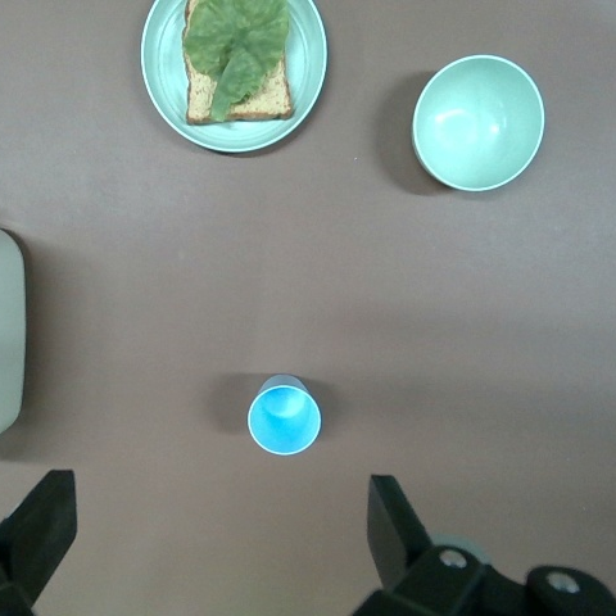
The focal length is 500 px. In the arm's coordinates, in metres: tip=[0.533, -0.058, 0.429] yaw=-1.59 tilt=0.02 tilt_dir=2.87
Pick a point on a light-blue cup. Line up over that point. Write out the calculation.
Light-blue cup: at (282, 416)
Spot straight below the gripper: (248, 325)
Gap right in the image ≈ 0.039 m
Gap up in the image ≈ -0.110 m
Image right, in the arm's axes = (cos(yaw), sin(yaw)) = (cos(-1.59), sin(-1.59)) = (-0.019, -1.000)
Image up, in the arm's axes = (-sin(yaw), cos(yaw)) = (1.000, -0.019)
Move = gap right * image right + gap up * image up = 0.039 * (-0.019, -1.000) + (-0.110) * (1.000, -0.019) = (-0.111, -0.037) m
New position = tip + move = (0.533, -0.058) + (-0.111, -0.037) = (0.422, -0.095) m
Distance to move = sqrt((-0.111)^2 + (-0.037)^2) = 0.117 m
Lined up before the move (within 0.02 m)? 0.117 >= 0.02, so no
